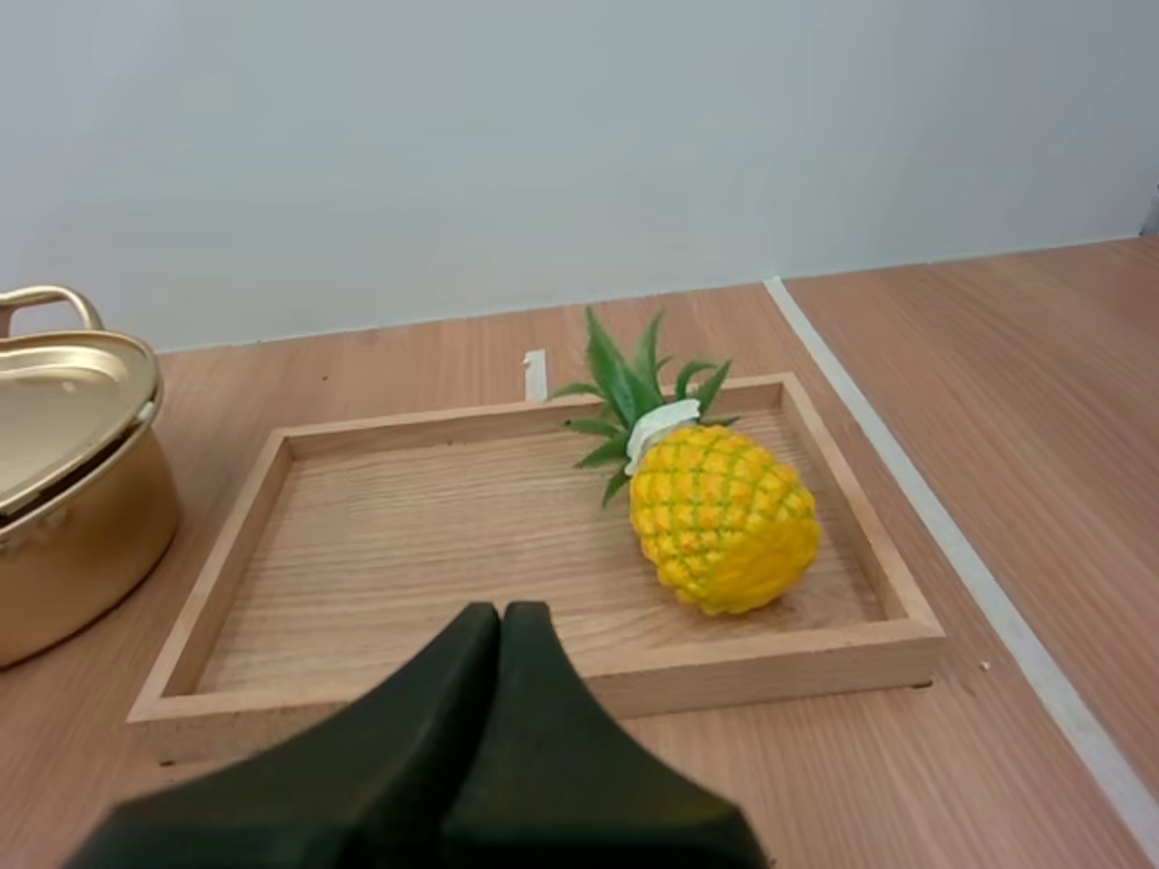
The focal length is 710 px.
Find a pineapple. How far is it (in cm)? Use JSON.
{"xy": [721, 515], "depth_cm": 22.1}
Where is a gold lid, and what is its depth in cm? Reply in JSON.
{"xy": [75, 388], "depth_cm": 30.7}
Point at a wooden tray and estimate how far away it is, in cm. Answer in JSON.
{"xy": [372, 525], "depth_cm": 30.7}
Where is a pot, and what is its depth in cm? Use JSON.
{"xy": [86, 480], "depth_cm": 25.2}
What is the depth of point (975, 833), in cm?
19.3
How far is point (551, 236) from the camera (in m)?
0.451
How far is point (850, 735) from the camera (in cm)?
21.9
